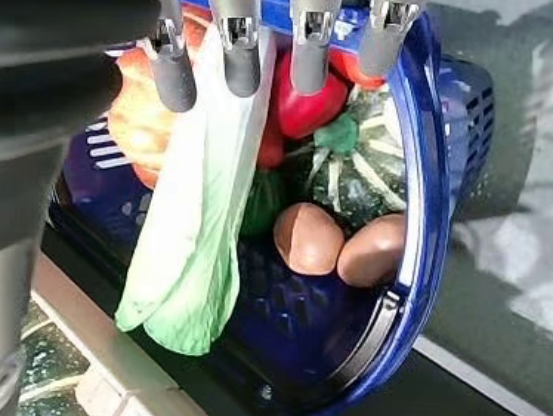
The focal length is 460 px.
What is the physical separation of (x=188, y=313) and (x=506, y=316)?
0.500 meters

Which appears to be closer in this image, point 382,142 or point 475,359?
point 382,142

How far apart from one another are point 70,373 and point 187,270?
12.6 centimetres

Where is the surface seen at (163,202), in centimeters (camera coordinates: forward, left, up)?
(41.2, 10.0, 0.5)

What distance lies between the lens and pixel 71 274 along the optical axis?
0.457m

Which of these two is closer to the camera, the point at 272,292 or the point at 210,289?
the point at 210,289

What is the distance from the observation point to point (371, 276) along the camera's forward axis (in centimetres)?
49.1

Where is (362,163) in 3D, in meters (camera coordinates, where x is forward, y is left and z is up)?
(0.510, -0.093, 0.048)

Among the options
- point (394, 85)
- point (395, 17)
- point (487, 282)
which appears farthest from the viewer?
point (487, 282)

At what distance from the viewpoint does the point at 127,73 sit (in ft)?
1.670

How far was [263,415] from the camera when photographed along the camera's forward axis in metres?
0.364

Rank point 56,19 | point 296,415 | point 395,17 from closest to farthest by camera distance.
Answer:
point 56,19 → point 395,17 → point 296,415

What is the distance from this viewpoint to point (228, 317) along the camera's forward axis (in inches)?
16.83

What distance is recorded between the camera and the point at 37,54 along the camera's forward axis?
0.052 metres

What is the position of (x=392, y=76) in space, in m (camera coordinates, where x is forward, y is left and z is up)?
(0.279, -0.068, 0.078)

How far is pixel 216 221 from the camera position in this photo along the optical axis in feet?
1.355

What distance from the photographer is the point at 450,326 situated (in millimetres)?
738

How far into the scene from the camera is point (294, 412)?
373 mm

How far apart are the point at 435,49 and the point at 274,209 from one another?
292 millimetres

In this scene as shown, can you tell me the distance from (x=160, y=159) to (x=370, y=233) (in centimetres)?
24.4

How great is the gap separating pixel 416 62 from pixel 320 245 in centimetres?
26.7

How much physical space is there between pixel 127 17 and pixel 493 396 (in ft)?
2.397

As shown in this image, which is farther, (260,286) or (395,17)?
(260,286)
